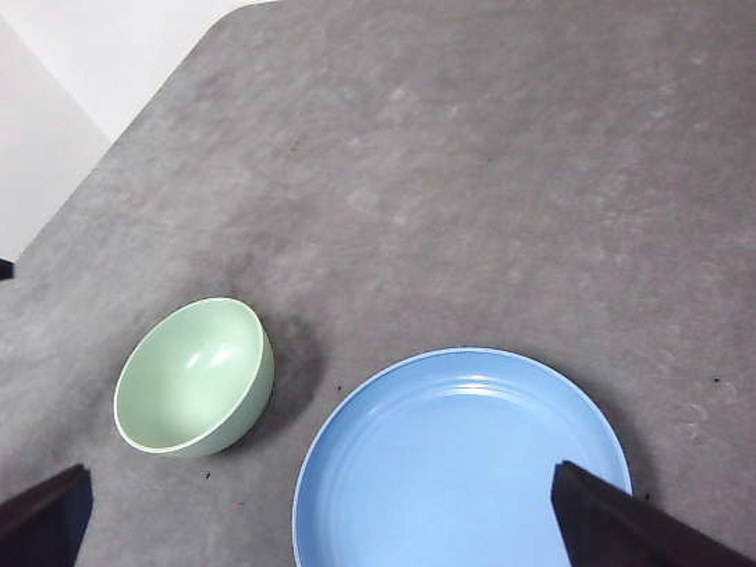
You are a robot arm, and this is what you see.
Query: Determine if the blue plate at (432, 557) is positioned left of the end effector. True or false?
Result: False.
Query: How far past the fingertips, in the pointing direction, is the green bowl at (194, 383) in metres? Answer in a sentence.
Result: It's 0.388 metres.
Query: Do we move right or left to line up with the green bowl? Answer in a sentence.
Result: That's left.
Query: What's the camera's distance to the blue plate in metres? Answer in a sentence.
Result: It's 0.371 metres away.
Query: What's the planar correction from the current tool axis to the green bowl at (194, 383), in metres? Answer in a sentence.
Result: The gripper should go 0.111 metres left and 0.167 metres down.
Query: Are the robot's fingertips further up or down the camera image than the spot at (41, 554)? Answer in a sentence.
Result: In the camera image, the robot's fingertips appear further up.
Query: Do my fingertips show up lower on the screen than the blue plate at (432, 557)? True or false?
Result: False.
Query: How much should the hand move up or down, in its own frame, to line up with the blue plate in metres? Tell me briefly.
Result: Around 0.186 metres down, I think.
